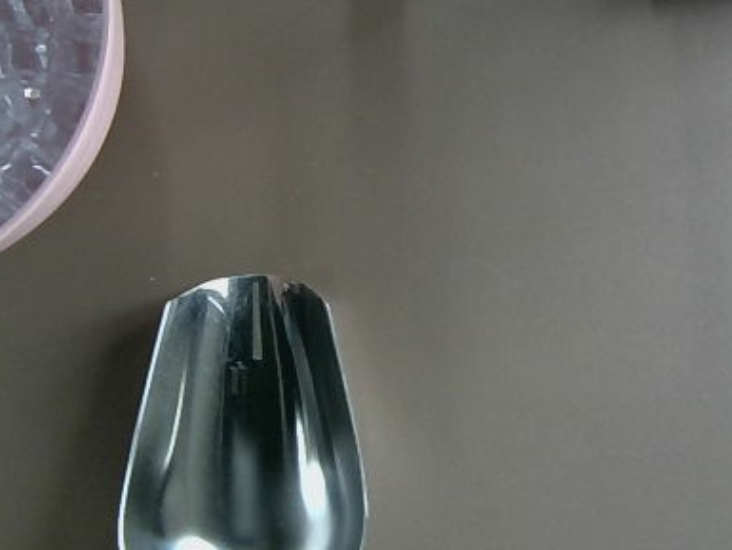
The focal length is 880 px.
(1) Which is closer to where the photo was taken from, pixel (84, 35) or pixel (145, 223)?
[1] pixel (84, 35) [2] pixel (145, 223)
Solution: 1
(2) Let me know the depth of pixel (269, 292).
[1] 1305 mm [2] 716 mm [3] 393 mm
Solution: 3
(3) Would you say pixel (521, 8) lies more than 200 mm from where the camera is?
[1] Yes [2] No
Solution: 1
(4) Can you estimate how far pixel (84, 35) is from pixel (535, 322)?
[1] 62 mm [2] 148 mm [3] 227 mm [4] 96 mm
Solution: 3
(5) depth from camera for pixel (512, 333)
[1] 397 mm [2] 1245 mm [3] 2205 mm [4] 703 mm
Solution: 1
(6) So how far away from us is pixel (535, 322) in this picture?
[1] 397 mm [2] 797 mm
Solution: 1
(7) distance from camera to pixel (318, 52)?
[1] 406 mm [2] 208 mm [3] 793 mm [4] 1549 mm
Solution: 1
